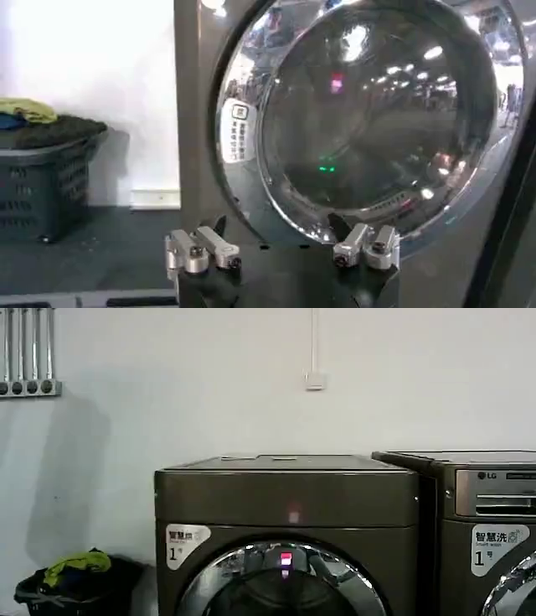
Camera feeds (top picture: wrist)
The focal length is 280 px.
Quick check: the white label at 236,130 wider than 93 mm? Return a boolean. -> false
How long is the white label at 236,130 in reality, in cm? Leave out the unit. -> 9.4
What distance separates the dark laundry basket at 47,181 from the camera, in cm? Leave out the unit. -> 87.2
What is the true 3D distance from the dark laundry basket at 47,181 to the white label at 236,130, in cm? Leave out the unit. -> 80.8
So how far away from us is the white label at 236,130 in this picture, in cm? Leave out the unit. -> 41.5
